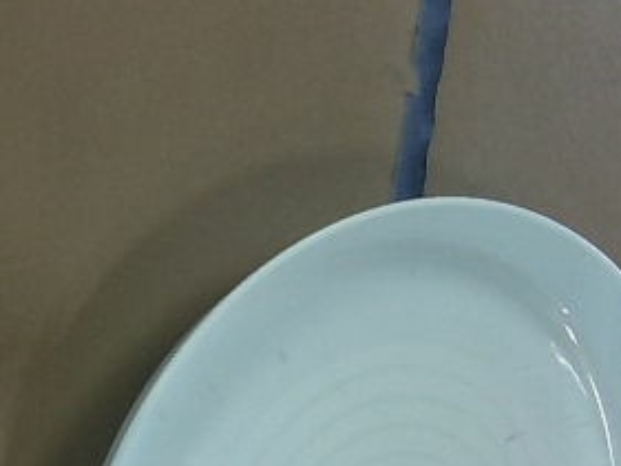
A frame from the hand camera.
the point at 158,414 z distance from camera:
20.7 centimeters
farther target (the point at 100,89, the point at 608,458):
the point at 608,458
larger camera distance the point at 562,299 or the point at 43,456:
the point at 562,299
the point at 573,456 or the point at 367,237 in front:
the point at 367,237
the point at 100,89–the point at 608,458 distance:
17.7 centimeters
